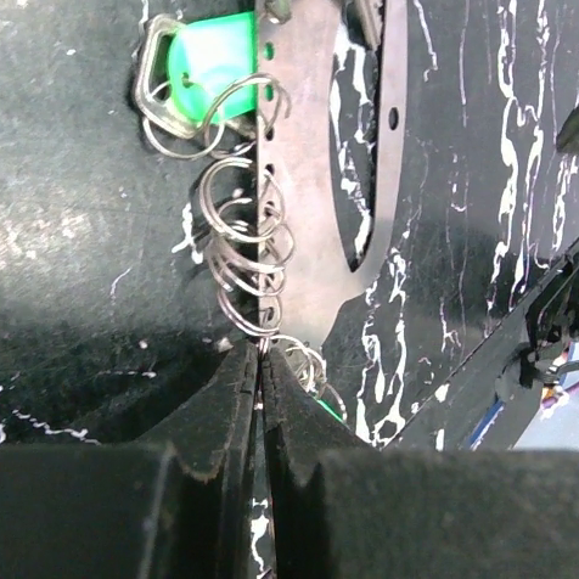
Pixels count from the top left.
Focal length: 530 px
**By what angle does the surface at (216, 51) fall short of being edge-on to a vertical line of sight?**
around 86°

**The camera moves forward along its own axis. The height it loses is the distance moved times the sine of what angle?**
around 39°

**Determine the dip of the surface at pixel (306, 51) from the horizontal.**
around 4°

